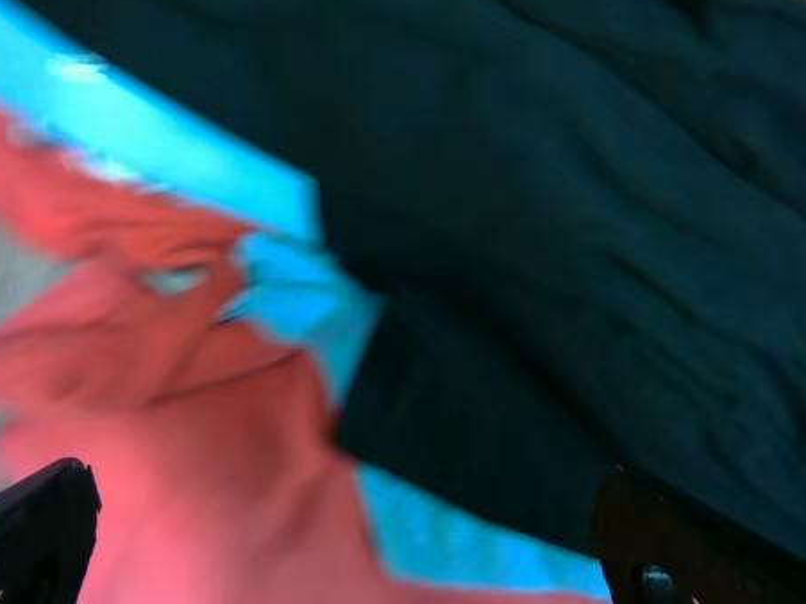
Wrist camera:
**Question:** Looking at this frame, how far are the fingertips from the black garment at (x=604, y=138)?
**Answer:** Around 147 millimetres to the black garment.

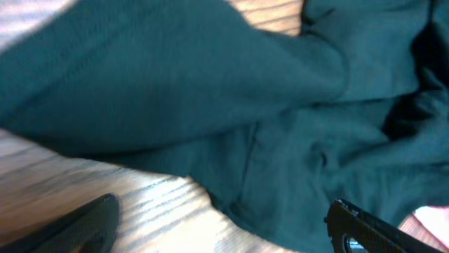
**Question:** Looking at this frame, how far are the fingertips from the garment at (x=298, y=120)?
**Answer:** Around 89 millimetres to the garment at (x=298, y=120).

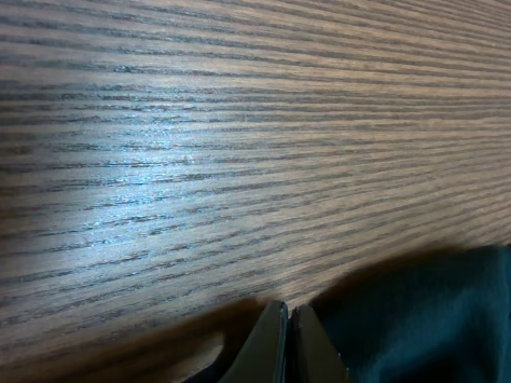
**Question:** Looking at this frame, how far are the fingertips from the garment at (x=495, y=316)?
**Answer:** Around 106 millimetres to the garment.

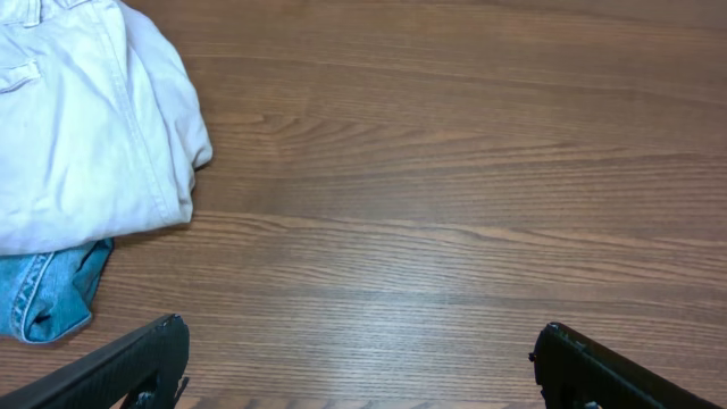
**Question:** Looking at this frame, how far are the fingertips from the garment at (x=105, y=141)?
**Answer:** Around 310 millimetres to the garment at (x=105, y=141).

